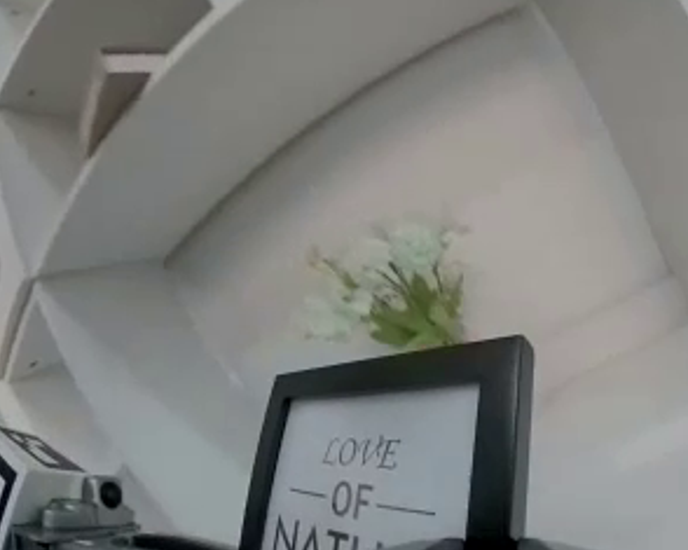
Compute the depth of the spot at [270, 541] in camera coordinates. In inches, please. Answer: 5.5 in.
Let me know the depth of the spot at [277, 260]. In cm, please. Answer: 59.4 cm.
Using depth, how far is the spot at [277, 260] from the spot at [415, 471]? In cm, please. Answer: 50.6 cm.
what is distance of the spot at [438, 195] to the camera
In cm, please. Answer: 48.4 cm.
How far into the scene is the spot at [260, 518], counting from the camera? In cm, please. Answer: 15.0 cm.
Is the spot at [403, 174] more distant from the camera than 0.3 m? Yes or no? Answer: Yes.
